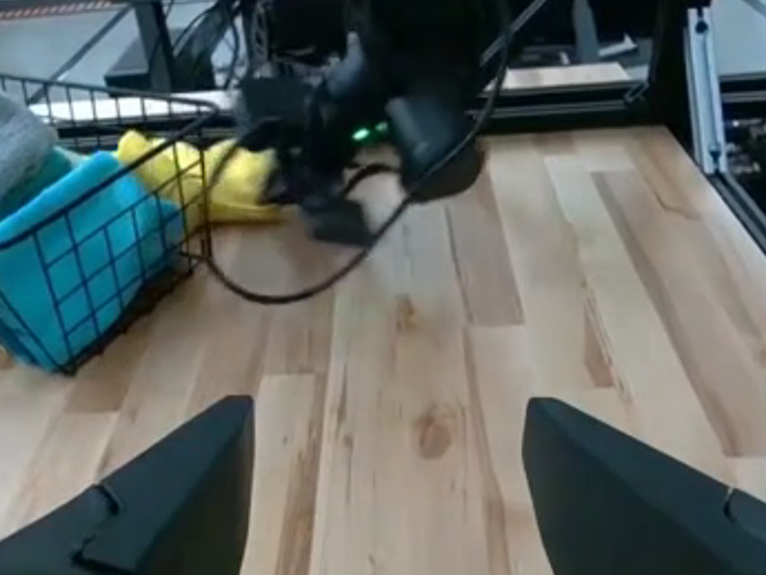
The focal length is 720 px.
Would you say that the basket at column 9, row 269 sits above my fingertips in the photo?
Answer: Yes.
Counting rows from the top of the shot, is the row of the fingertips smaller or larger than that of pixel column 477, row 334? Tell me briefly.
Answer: The row number is larger for the fingertips.
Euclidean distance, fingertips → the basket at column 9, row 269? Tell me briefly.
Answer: About 40.9 cm.
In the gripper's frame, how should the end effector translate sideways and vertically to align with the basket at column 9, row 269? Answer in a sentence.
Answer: It's 21.8 cm left and 7.6 cm down in the gripper's frame.
